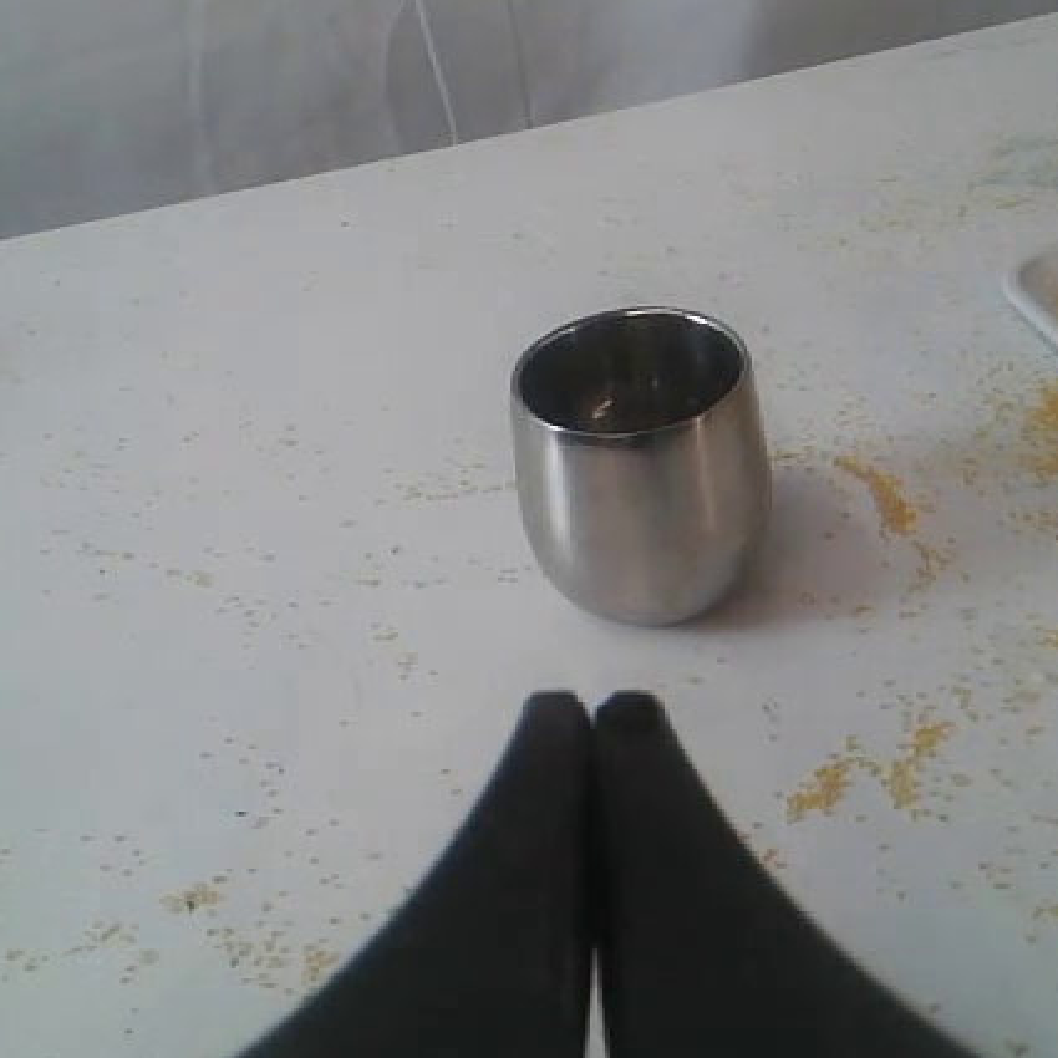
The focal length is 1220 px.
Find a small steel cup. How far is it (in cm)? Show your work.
Location: (636, 409)
Edge pixels: (612, 311), (670, 624)
Apparent size = √((670 - 612)² + (624 - 311)²) = 318 px
True size ≈ 9.2 cm
Depth = focal length × true size / apparent size = 1220 × 9.2 / 318 = 35.3 cm
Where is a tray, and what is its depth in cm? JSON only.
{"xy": [1039, 287], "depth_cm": 48.1}
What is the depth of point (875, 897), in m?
0.274
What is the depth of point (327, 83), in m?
0.723
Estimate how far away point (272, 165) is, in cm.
74.4
